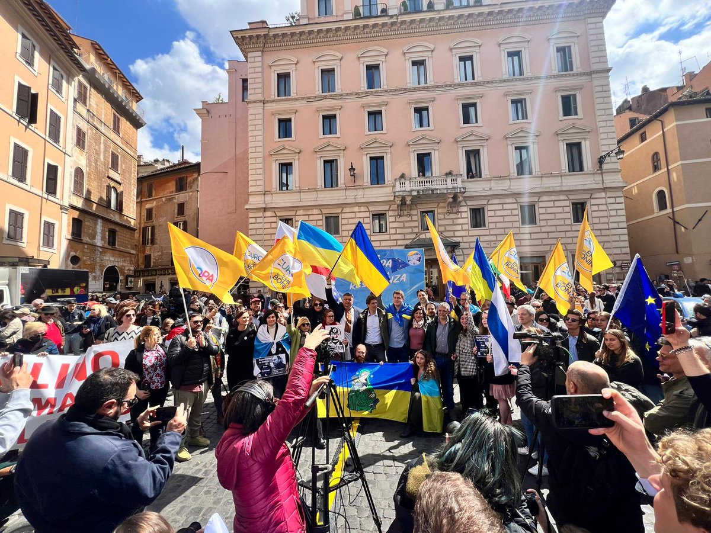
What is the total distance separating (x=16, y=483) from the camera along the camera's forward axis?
1.76 metres

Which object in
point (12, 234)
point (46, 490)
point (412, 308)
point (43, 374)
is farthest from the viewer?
point (12, 234)

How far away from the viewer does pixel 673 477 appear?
1.08 metres

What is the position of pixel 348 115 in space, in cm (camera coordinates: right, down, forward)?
(-45, -1002, 2347)

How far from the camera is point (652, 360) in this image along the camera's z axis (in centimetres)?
449

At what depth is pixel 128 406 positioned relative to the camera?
210 centimetres

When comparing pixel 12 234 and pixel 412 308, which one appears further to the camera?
pixel 12 234

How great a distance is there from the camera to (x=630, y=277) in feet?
14.3

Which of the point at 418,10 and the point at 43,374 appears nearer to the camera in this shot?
the point at 43,374

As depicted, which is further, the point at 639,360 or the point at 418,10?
the point at 418,10

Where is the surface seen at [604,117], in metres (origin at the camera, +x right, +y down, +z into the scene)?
(15.15, -9.06, 21.48)

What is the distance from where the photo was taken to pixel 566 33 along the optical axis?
22141 millimetres

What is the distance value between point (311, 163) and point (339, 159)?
1865 mm

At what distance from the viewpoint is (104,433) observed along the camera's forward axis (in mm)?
1820

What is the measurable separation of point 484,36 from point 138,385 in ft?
88.1

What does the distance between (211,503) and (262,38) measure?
27.1m

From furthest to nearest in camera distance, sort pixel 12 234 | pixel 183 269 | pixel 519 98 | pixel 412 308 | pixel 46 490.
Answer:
pixel 519 98
pixel 12 234
pixel 412 308
pixel 183 269
pixel 46 490

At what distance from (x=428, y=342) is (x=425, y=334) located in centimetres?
26

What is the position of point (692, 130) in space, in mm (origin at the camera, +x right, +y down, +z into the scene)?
(21743, -8762, 22766)

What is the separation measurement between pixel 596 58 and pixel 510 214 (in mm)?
11036

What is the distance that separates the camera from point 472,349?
18.2 feet

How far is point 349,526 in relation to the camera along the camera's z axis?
3.09 m

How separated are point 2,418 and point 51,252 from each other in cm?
2418
